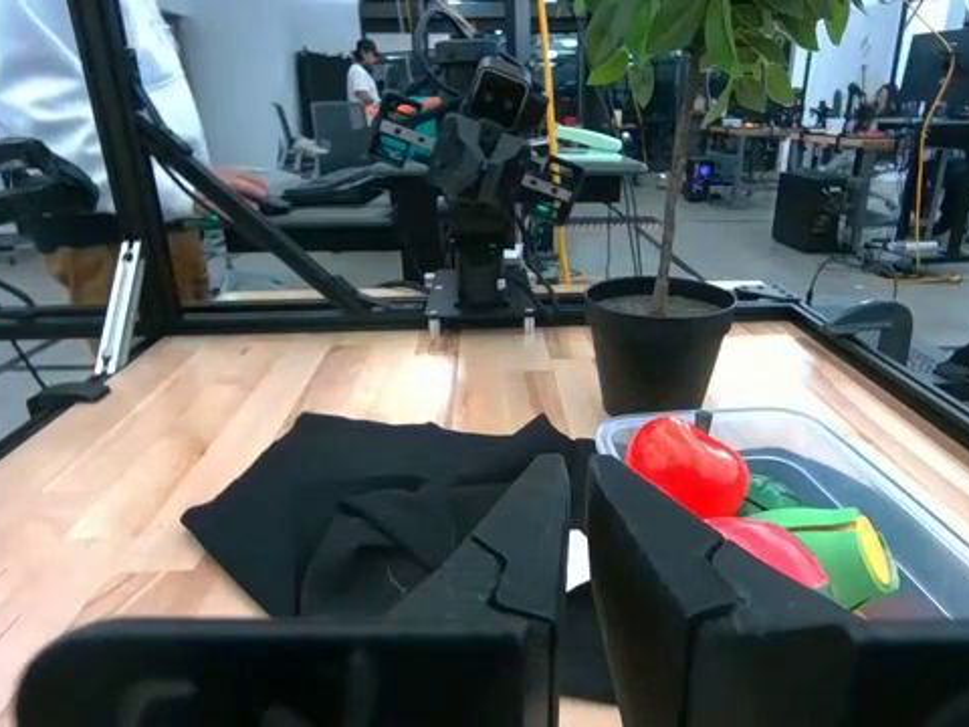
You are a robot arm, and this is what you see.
gripper-frame up/down to the green oblong toy at (838, 534):
Down 9.3 cm
the red toy at (695, 467) offset from gripper (L/R):
Right 6.3 cm
lens-to-red toy at (695, 467) distance:
27.6 cm
depth at the green oblong toy at (838, 534):
25.3 cm
